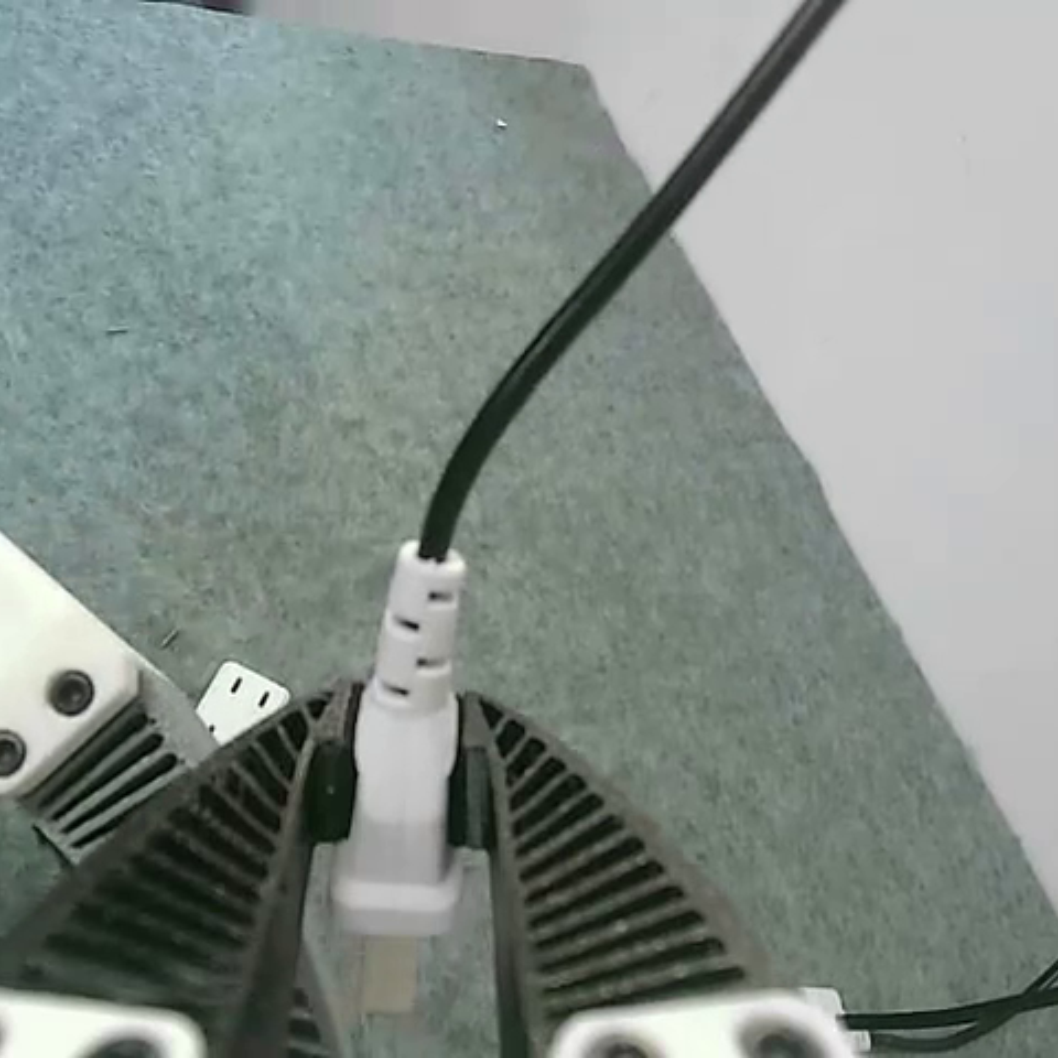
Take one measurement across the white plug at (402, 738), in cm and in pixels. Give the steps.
Actual span: about 1.3 cm
Edge pixels: (356, 738), (457, 740)
Span in pixels = sqrt((457 - 356)^2 + (740 - 738)^2) = 101 px
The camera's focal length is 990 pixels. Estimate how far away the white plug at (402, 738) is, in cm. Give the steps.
Depth = focal length * actual span / span in pixels = 990 * 1.3 / 101 = 12.7 cm
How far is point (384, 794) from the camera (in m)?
0.12
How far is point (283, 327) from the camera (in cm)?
51.5
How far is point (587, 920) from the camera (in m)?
0.09
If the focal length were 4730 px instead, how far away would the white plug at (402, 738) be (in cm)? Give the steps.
Depth = focal length * actual span / span in pixels = 4730 * 1.3 / 101 = 60.9 cm
